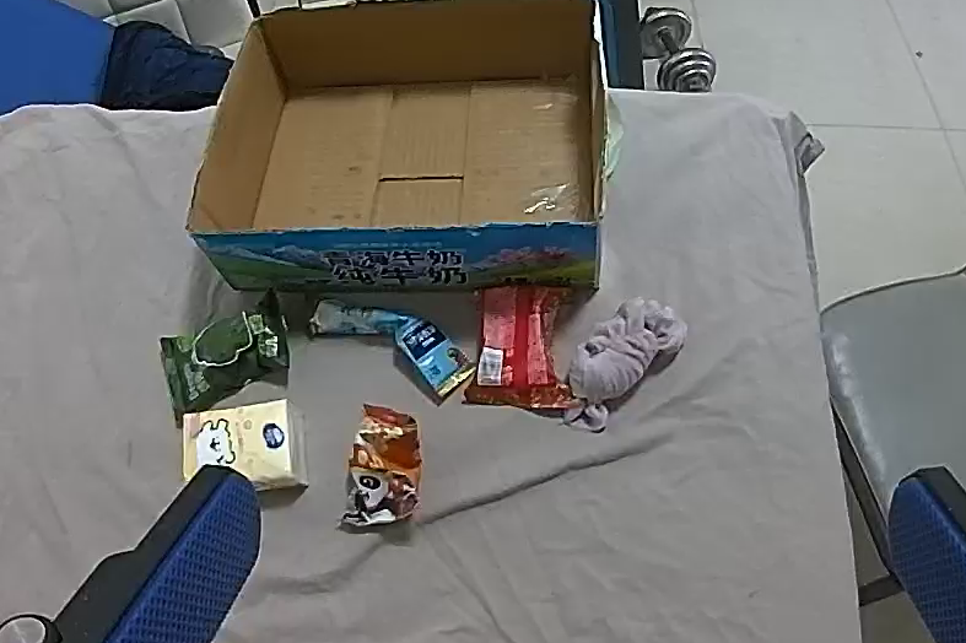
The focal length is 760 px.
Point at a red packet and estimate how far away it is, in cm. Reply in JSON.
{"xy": [519, 362], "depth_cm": 58.9}
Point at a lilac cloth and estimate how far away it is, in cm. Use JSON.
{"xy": [626, 358], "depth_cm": 58.2}
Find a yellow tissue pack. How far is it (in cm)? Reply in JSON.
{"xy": [246, 448], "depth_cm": 53.1}
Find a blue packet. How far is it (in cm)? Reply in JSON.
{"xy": [403, 338], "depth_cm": 60.6}
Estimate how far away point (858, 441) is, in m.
0.855
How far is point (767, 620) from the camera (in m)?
0.502
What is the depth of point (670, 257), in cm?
66.5
